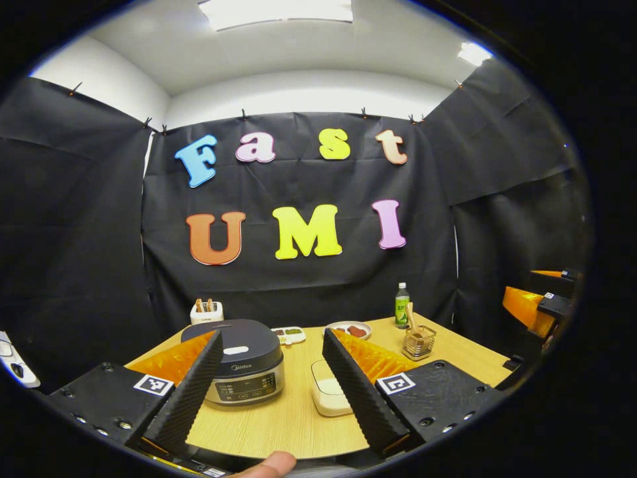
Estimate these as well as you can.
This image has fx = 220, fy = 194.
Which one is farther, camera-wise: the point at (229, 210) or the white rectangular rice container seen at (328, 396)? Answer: It's the point at (229, 210).
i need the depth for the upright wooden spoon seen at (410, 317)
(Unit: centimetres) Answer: I'd estimate 60.6 centimetres.
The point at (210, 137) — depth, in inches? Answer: I'd say 40.7 inches.
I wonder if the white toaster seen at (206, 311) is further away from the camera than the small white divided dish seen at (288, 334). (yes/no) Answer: no
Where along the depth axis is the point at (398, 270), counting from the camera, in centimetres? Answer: I'd estimate 114.4 centimetres.
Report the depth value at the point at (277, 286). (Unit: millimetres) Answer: The point at (277, 286) sits about 1059 millimetres away.
